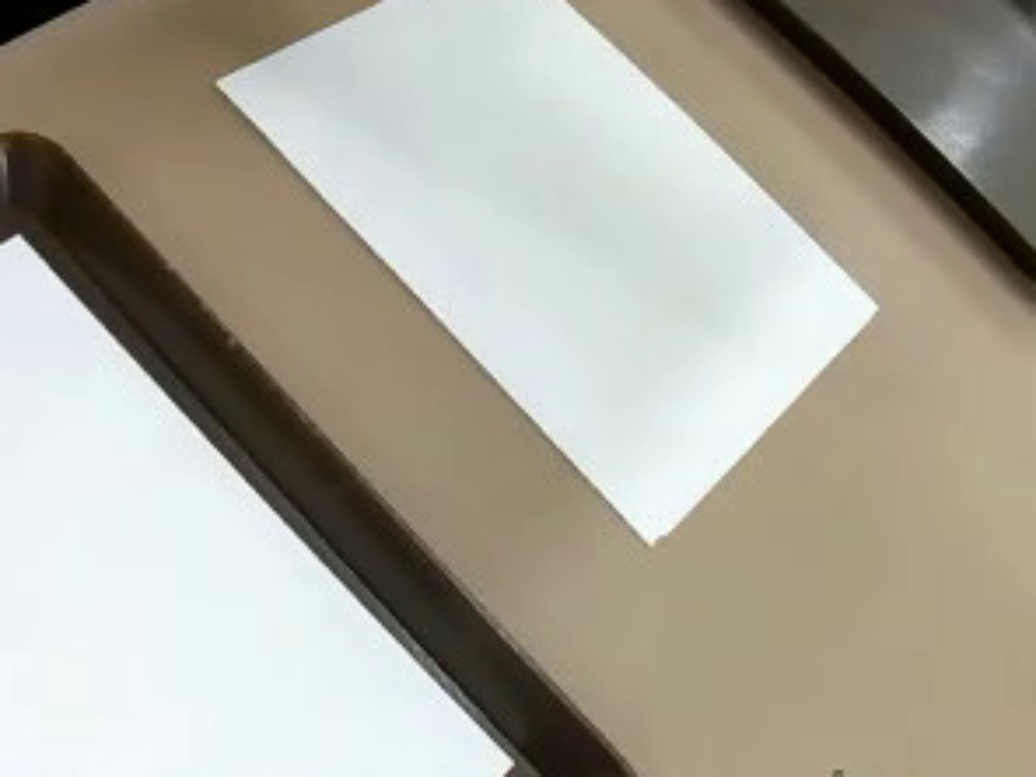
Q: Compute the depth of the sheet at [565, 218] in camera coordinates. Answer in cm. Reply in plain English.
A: In this image, the depth of the sheet at [565, 218] is roughly 61.2 cm.
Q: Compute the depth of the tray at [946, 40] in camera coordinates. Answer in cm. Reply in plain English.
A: In this image, the depth of the tray at [946, 40] is roughly 79.1 cm.
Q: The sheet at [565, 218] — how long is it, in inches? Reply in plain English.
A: The true length of the sheet at [565, 218], not its pixel size, is 11.4 in.
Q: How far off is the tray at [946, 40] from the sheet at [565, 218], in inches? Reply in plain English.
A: Taking depth into account, the sheet at [565, 218] and the tray at [946, 40] are 14.9 in apart.
